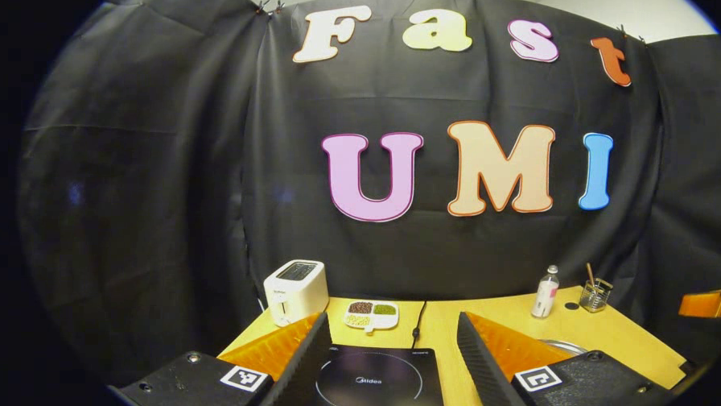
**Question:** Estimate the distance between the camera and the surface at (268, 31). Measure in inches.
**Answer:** Roughly 30.8 in.

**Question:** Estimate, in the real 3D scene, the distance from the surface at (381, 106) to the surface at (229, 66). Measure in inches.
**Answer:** Close to 22.3 in.

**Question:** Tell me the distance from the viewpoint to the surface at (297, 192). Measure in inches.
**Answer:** Maybe 31.8 in.

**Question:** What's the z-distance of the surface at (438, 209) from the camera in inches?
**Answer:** The surface at (438, 209) sits about 28.0 in away.

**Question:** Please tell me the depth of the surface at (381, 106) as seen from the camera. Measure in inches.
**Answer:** It's about 28.0 in away.

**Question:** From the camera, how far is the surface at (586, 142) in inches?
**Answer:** Roughly 21.8 in.

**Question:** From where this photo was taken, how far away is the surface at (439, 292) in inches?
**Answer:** The depth is 29.2 in.

